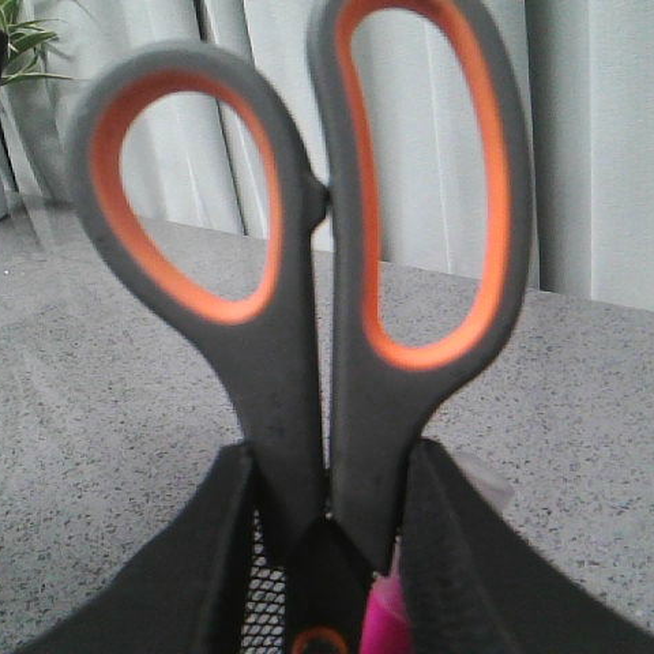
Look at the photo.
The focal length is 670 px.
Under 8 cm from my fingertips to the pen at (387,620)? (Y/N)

Y

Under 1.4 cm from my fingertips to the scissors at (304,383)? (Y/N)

N

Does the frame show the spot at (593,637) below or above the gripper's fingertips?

below

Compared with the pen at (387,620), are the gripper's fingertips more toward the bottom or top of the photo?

top

